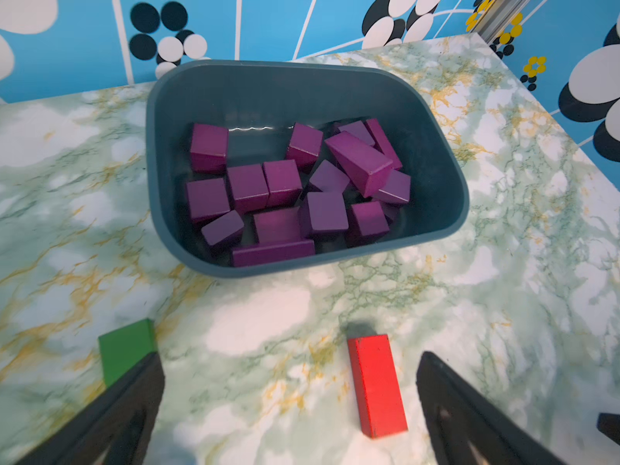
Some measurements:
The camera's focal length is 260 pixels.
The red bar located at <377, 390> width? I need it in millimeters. About 33mm.
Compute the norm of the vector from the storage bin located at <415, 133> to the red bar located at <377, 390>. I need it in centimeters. About 21.8cm.
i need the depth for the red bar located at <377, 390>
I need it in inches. About 7.5in.
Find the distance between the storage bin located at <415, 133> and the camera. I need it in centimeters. About 26.1cm.
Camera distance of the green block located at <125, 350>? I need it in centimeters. About 16.4cm.
